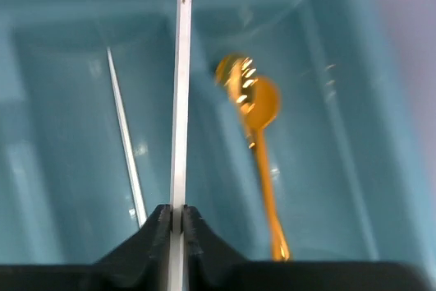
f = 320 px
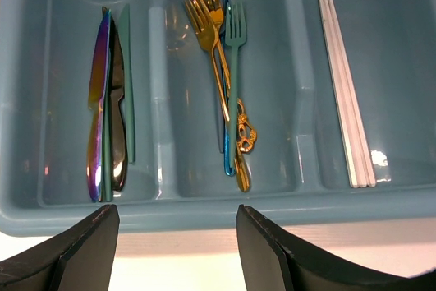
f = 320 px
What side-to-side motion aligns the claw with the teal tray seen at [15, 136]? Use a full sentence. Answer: In the left-right direction, the teal tray seen at [15, 136] is displaced from the claw by 12.9 cm to the left.
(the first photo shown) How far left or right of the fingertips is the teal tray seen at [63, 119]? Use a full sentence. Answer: The sideways correction needed to align the end effector with the teal tray seen at [63, 119] is 8.0 cm to the left.
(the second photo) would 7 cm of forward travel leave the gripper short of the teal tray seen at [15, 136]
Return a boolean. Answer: True
